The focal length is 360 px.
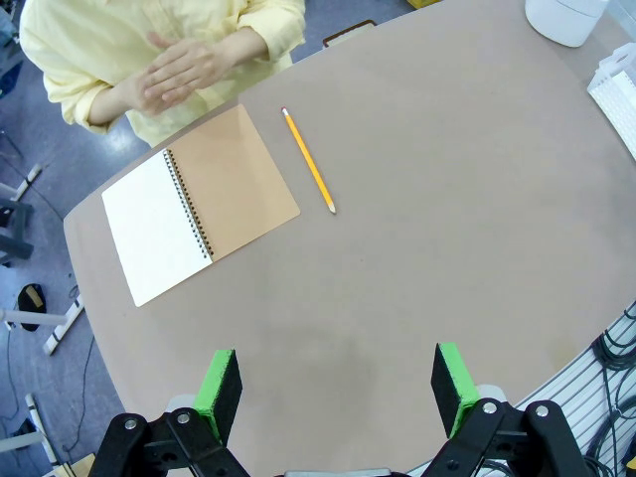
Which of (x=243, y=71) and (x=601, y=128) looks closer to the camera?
(x=601, y=128)

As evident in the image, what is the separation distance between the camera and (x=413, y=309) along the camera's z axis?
43.4cm

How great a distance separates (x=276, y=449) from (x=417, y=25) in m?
0.685

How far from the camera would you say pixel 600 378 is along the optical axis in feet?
1.603

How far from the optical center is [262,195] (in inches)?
19.30

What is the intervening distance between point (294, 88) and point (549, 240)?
0.433 meters

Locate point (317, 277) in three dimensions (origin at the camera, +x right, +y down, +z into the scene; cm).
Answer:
(0.2, 4.5, 45.9)

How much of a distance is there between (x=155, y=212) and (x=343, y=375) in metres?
0.359

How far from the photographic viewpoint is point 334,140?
0.491 m

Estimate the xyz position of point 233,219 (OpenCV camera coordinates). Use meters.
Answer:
(-0.115, -0.033, 0.490)

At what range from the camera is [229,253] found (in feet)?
1.579

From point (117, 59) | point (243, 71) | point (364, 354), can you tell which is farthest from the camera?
point (243, 71)

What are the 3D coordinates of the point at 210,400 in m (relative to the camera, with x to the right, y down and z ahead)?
(-0.034, 0.050, 0.103)

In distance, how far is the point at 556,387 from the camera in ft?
1.642

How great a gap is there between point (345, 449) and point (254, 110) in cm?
49.8

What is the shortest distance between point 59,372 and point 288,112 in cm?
184.0

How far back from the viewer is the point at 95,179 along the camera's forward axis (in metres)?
1.570

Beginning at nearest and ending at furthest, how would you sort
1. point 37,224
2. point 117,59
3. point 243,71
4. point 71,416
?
point 117,59, point 243,71, point 71,416, point 37,224

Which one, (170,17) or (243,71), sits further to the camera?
(243,71)

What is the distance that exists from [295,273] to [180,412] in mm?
371

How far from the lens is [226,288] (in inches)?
18.63

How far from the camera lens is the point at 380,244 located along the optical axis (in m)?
0.455

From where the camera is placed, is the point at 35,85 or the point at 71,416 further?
the point at 35,85
